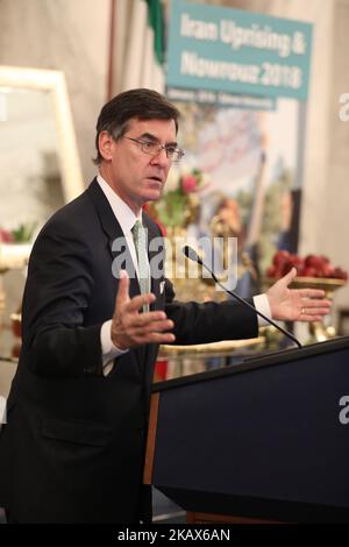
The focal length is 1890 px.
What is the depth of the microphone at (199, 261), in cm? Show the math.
Edges: (183, 248), (298, 347)
True size parallel to the image plane ≈ 36.5 cm
Size in the image = √((298 - 183)² + (347 - 248)²) = 152 px
Depth = focal length · true size / size in the image = 1890 · 36.5 / 152 = 453.8 cm
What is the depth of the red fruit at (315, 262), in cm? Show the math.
Edges: (303, 261), (323, 261)
True size parallel to the image plane ≈ 9.8 cm
Size in the image = 323 - 303 = 20 px
Depth = focal length · true size / size in the image = 1890 · 9.8 / 20 = 926.1 cm
